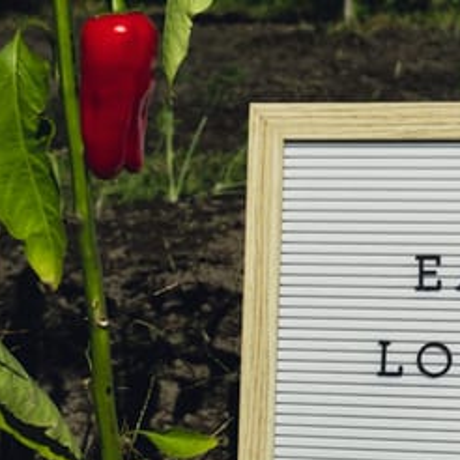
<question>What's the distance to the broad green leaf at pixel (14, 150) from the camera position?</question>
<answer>Approx. 4.0 feet.</answer>
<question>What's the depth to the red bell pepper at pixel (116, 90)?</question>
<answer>Approx. 4.1 feet.</answer>
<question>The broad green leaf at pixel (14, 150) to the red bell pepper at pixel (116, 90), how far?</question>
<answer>Approx. 0.3 feet.</answer>
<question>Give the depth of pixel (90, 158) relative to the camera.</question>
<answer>Approx. 4.2 feet.</answer>
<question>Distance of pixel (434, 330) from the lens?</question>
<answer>Approx. 4.4 feet.</answer>
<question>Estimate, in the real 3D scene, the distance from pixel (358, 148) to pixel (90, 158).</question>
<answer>Approx. 0.6 feet.</answer>
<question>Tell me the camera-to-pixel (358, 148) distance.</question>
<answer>Approx. 4.5 feet.</answer>
